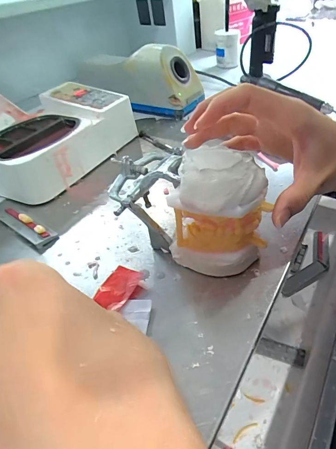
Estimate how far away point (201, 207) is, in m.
0.217
